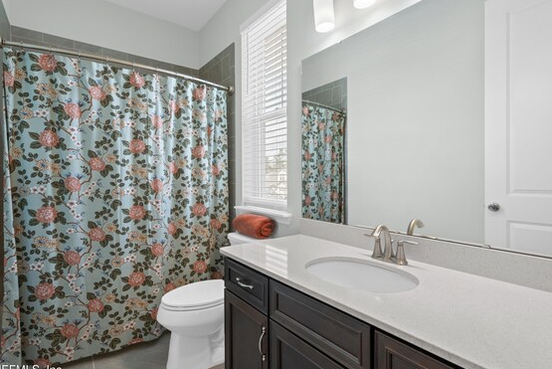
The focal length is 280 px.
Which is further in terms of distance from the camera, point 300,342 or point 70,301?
point 70,301

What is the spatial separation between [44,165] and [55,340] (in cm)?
110

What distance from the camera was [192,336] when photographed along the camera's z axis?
5.85ft

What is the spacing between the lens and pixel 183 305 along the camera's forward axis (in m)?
1.68

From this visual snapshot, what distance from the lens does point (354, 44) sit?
1.40 metres

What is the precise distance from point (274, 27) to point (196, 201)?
4.71ft

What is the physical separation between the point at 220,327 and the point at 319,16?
1895mm

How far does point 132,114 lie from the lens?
1997 millimetres

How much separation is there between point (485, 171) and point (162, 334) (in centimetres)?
234

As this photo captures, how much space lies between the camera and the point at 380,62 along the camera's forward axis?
1300 millimetres

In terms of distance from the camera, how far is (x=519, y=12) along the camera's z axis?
0.89m

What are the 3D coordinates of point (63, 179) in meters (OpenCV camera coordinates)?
(-1.34, -0.03, 1.76)

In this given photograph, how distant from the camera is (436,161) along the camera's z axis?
3.69 ft

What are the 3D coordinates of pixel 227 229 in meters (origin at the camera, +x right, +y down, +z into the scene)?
(-0.43, 0.39, 2.50)

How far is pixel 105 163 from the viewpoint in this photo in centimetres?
190

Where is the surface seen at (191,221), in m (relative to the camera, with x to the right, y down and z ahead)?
(-0.68, 0.29, 2.29)

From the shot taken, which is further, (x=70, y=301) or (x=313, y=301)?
(x=70, y=301)

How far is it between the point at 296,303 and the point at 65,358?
177 centimetres

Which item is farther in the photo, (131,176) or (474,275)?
(131,176)

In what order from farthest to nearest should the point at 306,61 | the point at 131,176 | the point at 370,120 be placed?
the point at 131,176
the point at 306,61
the point at 370,120

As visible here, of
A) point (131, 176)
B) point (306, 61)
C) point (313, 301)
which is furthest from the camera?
point (131, 176)

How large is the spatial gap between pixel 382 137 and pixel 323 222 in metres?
0.56

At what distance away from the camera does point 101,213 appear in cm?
190
